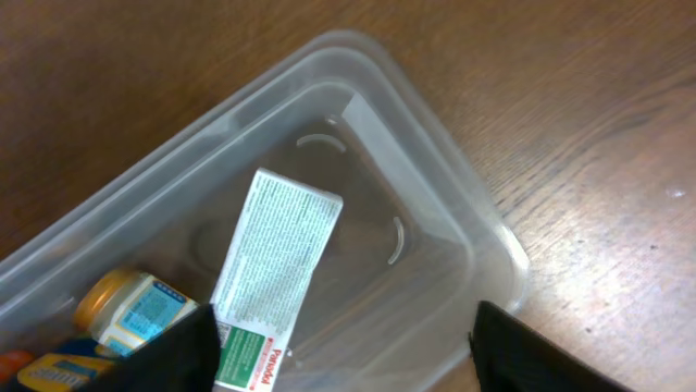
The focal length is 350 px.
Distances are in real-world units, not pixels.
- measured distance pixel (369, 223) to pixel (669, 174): 228 mm
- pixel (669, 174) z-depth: 259 mm
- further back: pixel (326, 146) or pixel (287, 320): pixel (326, 146)
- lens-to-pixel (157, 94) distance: 217 mm
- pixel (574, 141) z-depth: 250 mm
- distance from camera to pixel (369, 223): 234 mm
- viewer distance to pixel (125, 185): 216 mm
